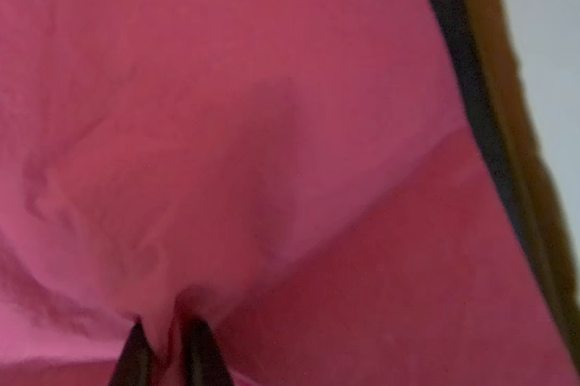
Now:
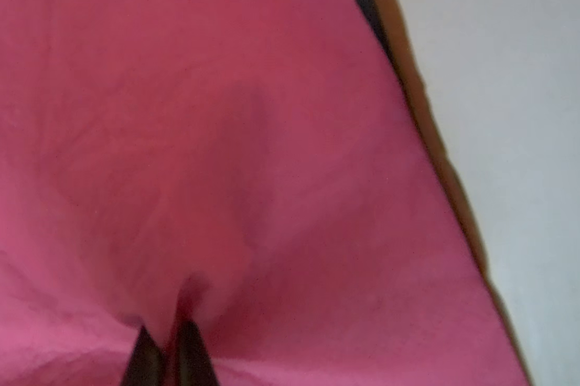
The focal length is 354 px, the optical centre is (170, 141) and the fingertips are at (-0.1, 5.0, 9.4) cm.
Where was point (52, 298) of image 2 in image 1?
[38, 300]
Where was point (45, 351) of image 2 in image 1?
[27, 355]
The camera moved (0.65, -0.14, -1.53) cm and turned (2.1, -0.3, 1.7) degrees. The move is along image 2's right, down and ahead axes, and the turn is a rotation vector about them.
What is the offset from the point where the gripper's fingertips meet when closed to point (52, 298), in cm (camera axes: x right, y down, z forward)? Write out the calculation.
Match in image 1: (38, 300)
Lens distortion: small
Without the rotation = (38, 300) rotated by (-2.1, 0.3, -1.7) degrees = (43, 319)
Parallax in y = 319 - 298 = 21 px
Pixels from centre = 319 - 141 = 178 px
Depth = (focal length * move down - pixels from centre * move ahead) / parallax = (354 * (-0.14) - 178 * (-1.53)) / 21 = (-49.56 - (-272.34)) / 21 = 222.78 / 21 = 10.6 cm
Right of the camera: about -3.6 cm
Down from the camera: about 4.5 cm
From the fingertips = (right, down, depth) - fingertips = (-3.6, 4.5, 10.6) - (-0.1, 5.0, 9.4) = (-3.5, -0.5, 1.2) cm
Is that point where the fingertips would close? maybe
